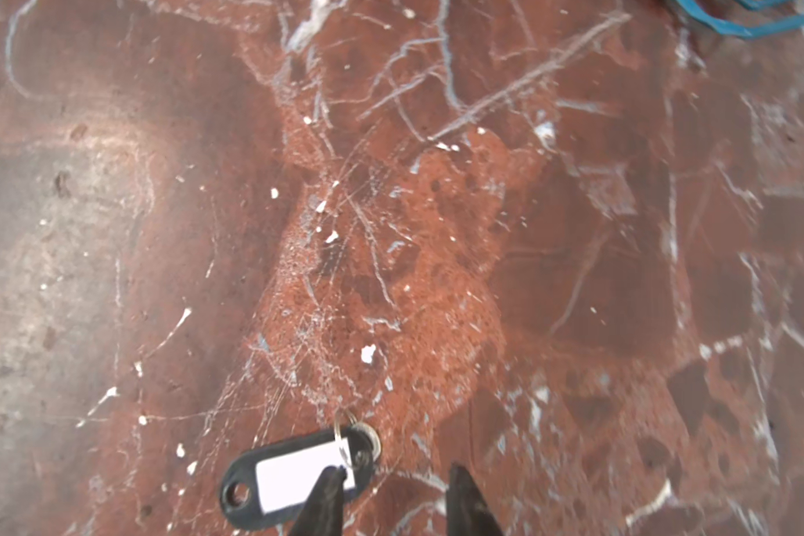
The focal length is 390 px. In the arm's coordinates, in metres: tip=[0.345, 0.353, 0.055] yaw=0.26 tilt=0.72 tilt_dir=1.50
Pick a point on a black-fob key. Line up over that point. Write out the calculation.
Black-fob key: pixel (296, 479)
Spot straight below the gripper: (350, 442)
Offset right in the picture ≈ -0.017 m
Offset up in the picture ≈ -0.010 m
Picture right, in the arm's axes = (cos(yaw), sin(yaw)) = (cos(0.26), sin(0.26)) = (0.966, 0.257)
Picture up, in the arm's axes = (-sin(yaw), cos(yaw)) = (-0.257, 0.966)
Move = offset right * picture right + offset up * picture up = -0.017 * (0.966, 0.257) + (-0.010) * (-0.257, 0.966) = (-0.014, -0.014) m
New position = tip + move = (0.345, 0.353) + (-0.014, -0.014) = (0.331, 0.339) m
Length of the move = sqrt((-0.014)^2 + (-0.014)^2) = 0.01980 m
Already lined up (within 0.02 m)? 0.01980 < 0.02, so yes
